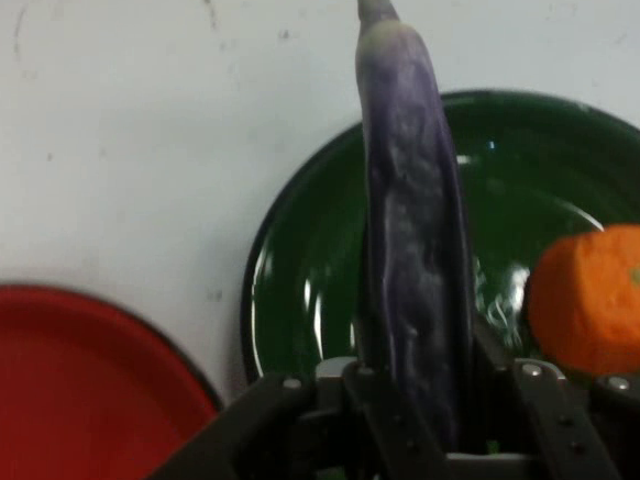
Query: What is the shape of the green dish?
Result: Round, with a curved rim.
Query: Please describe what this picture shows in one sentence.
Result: The picture shows a long purple eggplant at a black gripper over a green dish containing an orange object, with part of a red dish visible on the white surface at the left.
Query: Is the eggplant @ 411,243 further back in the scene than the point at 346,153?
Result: nope
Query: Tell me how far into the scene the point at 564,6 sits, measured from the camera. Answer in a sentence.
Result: The point at 564,6 sits about 0.384 meters away.
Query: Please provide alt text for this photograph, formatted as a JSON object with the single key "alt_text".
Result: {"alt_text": "A black gripper and a long purple eggplant above a dark green dish that also holds an orange object, with a red dish nearby on a white surface."}
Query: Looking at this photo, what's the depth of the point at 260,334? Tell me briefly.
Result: Roughly 0.291 meters.
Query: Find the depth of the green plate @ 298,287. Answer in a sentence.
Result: I'd estimate 0.314 meters.
